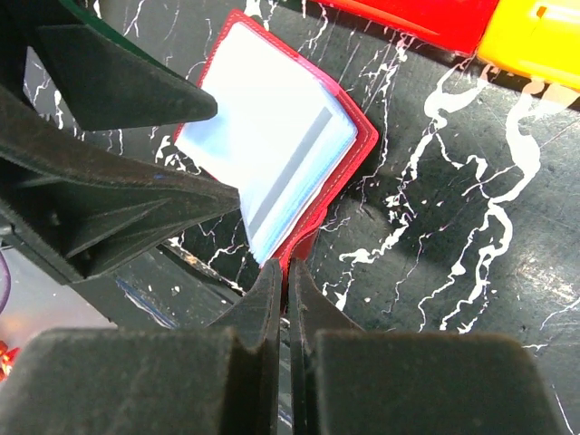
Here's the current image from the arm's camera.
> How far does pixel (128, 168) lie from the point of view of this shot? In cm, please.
13.0
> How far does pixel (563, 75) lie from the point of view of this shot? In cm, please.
13.4
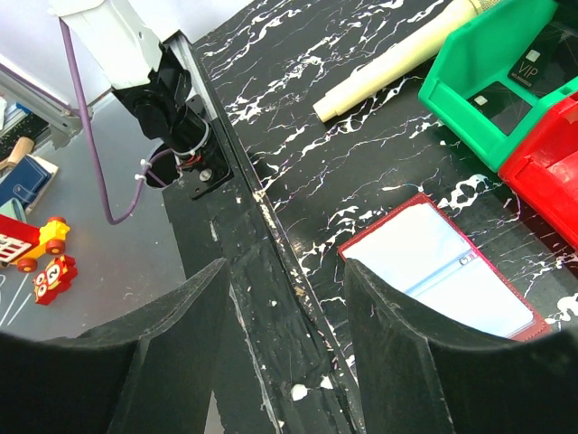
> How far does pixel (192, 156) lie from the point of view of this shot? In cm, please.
51.3
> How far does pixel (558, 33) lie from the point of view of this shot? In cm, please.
32.9
